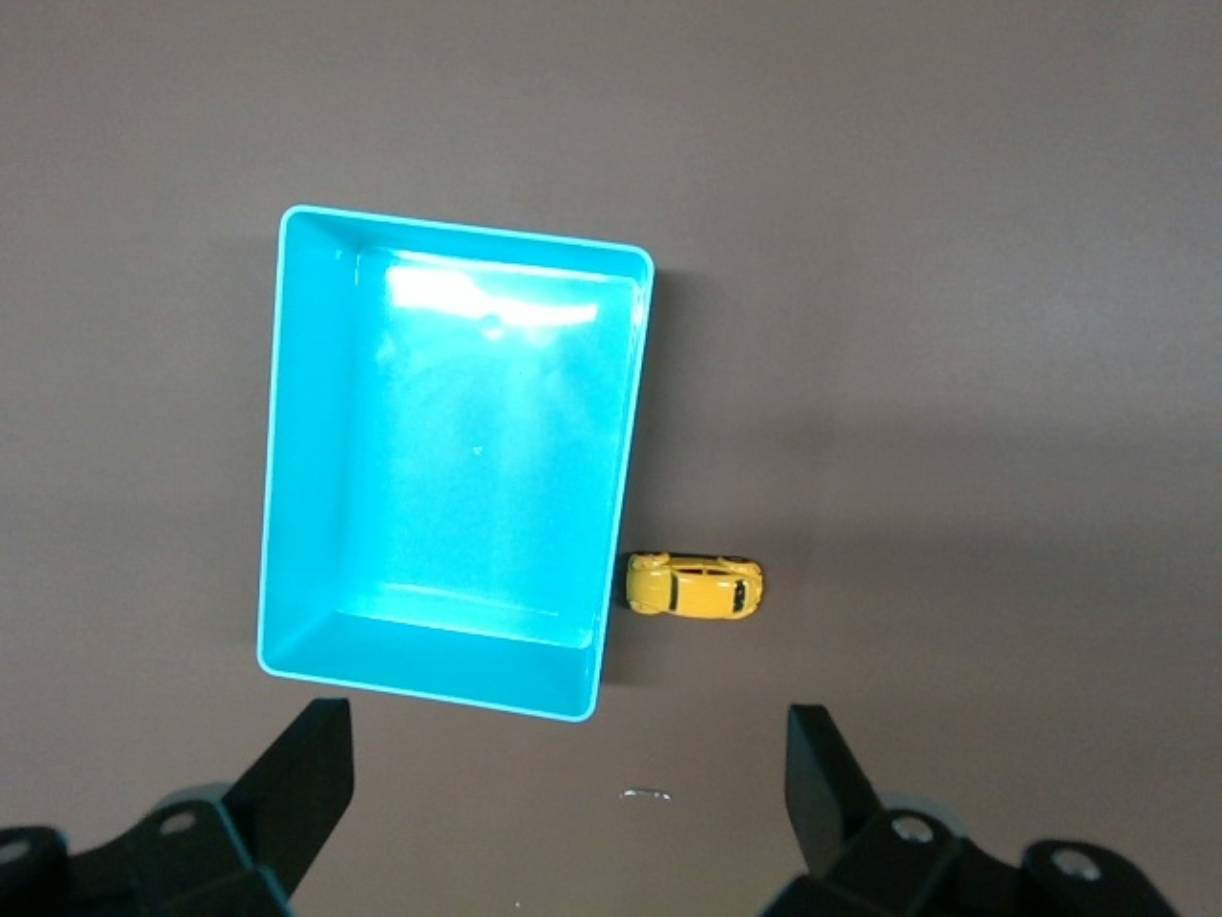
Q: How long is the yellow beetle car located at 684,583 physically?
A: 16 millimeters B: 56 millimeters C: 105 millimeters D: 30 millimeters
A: C
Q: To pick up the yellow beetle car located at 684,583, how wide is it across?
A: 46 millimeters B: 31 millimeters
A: A
